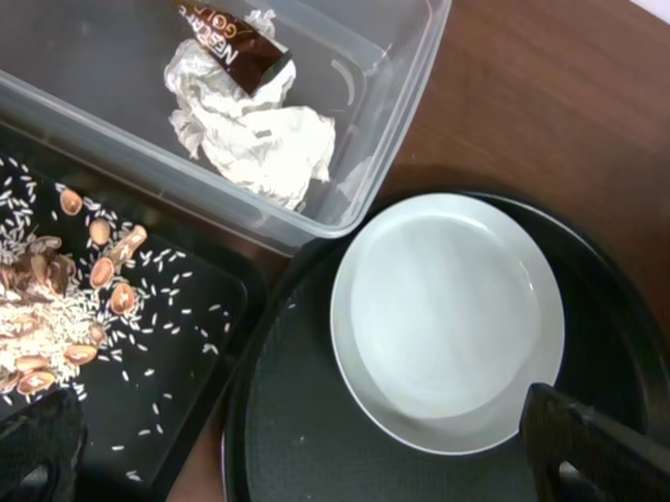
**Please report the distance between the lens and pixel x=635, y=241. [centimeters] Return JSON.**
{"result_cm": 42.3}

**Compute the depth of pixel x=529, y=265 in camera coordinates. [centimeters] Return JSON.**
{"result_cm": 38.1}

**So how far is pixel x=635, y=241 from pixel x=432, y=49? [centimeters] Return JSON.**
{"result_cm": 28.8}

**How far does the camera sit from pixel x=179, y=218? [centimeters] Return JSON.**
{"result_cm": 30.8}

